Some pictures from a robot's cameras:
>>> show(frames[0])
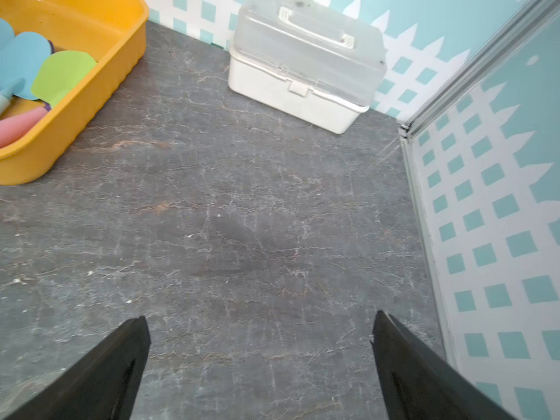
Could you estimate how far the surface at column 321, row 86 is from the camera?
0.410 metres
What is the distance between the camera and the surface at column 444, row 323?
0.415 metres
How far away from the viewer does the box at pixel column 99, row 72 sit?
0.278 metres
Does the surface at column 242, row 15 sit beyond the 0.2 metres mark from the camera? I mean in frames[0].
Yes
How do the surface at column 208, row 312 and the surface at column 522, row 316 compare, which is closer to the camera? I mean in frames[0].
The surface at column 208, row 312
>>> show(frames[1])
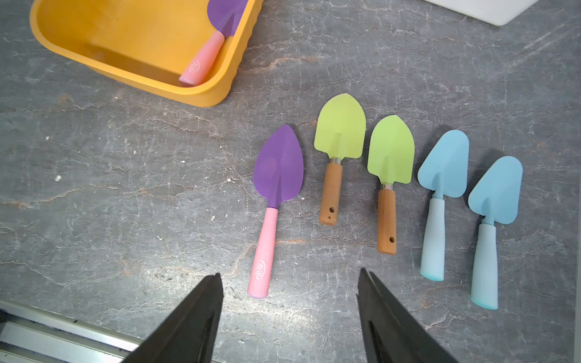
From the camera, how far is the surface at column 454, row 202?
0.309 metres
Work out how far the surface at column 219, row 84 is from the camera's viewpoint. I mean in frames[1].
0.263 metres
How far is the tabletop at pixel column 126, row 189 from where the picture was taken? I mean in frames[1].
0.289 metres
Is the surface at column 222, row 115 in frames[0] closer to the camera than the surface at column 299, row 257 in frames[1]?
No
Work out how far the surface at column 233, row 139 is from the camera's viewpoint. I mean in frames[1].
0.308 metres
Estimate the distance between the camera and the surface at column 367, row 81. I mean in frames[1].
0.332 metres
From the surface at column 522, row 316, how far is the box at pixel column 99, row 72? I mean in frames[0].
0.646 metres
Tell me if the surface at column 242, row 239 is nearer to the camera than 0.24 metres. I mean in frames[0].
No
